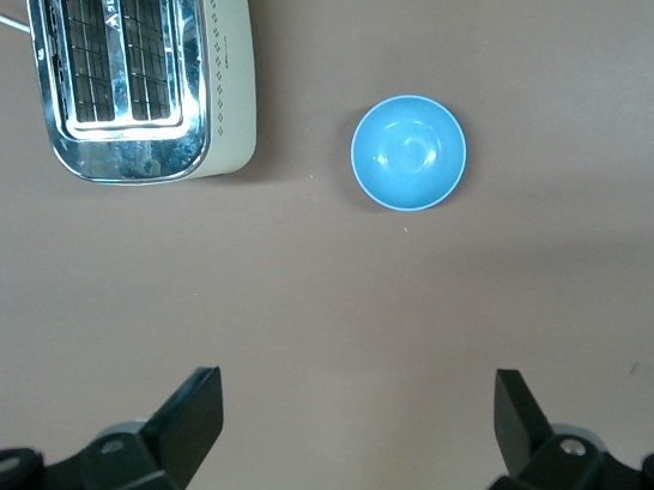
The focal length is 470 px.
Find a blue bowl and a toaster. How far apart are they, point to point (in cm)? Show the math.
Blue bowl: pixel (409, 144), depth ~ 57.8 cm
Toaster: pixel (139, 16), depth ~ 44.0 cm
Gap in the image plane ~ 28.3 cm
Depth gap = 57.8 - 44.0 = 13.8 cm
Straight-line distance = sqrt(gap in the image plane**2 + depth gap**2) = sqrt(28.3**2 + 13.8**2) = 31.5 cm
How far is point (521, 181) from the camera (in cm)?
60.2
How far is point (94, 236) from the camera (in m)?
0.61
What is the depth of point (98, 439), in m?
0.11
